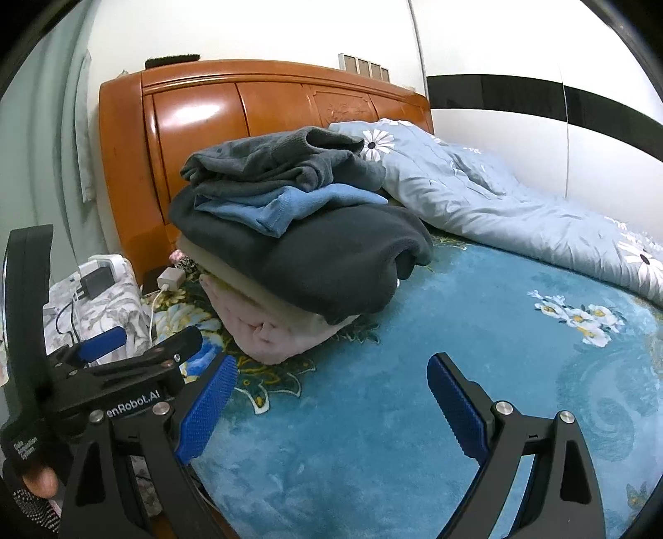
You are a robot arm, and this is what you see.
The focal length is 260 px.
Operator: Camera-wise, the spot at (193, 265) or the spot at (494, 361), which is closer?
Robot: the spot at (494, 361)
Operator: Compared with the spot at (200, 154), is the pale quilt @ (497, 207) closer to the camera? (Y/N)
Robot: N
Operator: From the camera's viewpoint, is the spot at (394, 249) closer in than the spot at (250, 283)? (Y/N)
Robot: Y
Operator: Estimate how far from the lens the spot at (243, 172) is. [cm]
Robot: 24 centimeters
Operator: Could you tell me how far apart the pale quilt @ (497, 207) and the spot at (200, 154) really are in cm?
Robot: 71 centimeters
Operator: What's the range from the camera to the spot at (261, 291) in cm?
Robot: 26 centimeters
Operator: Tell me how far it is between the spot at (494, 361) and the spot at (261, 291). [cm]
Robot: 29 centimeters
